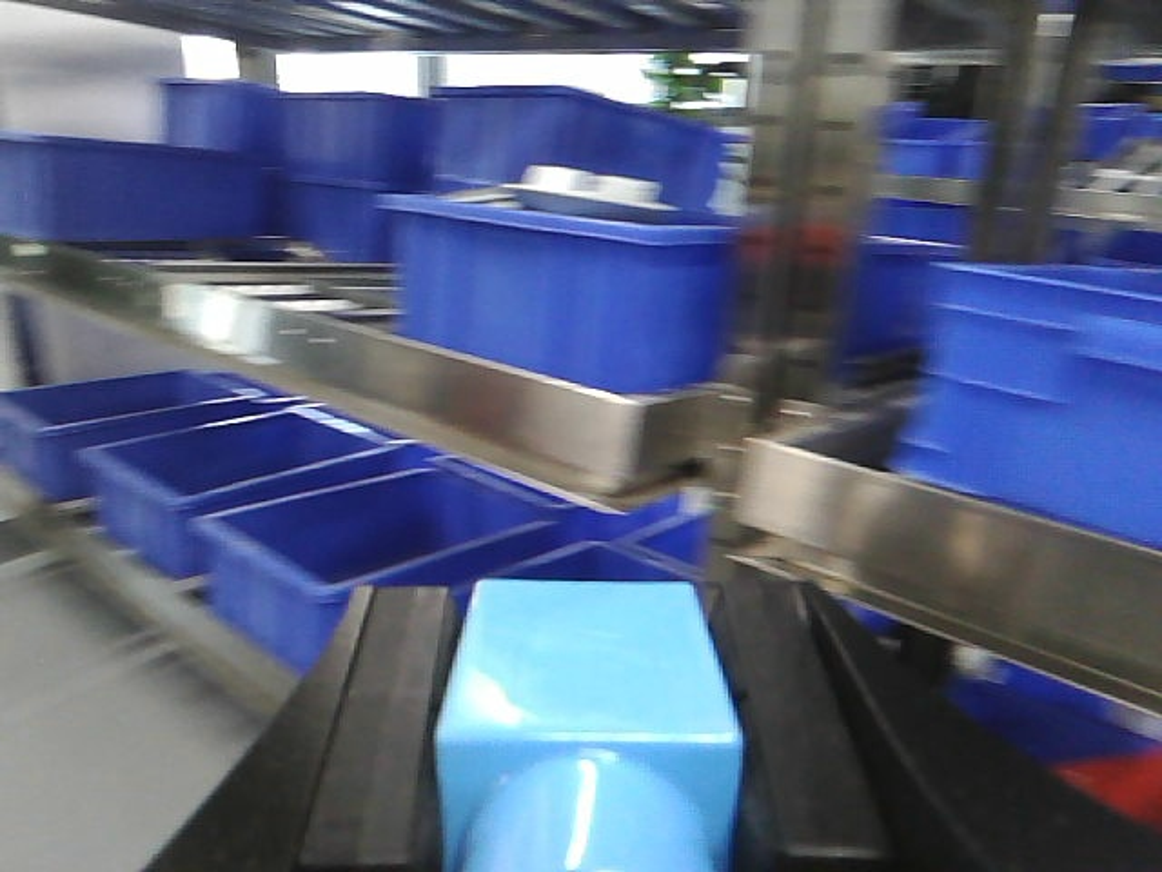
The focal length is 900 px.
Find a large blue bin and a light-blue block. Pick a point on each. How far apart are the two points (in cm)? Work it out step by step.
Large blue bin: pixel (365, 535), depth ≈ 179.8 cm
Light-blue block: pixel (590, 736), depth ≈ 8.8 cm
Offset across the image ≈ 48.1 cm
Depth offset = 179.8 − 8.8 = 171.0 cm
Straight-line distance = √(offset across the image² + depth offset²) = √(48.1² + 171.0²) = 177.6 cm
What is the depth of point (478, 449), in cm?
81.9
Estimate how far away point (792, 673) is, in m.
0.10
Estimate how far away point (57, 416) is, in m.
2.15
